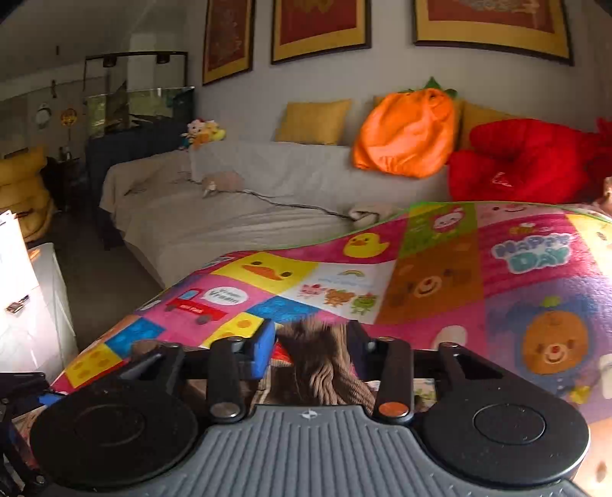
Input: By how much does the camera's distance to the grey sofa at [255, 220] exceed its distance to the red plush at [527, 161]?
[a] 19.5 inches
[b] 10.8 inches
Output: a
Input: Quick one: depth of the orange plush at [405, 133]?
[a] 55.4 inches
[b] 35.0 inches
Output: b
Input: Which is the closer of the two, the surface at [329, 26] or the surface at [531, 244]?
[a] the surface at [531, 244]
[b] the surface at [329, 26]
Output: a
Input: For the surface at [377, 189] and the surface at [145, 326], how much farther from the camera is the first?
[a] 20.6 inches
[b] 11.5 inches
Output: a
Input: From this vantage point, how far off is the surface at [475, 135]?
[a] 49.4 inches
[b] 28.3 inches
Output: b
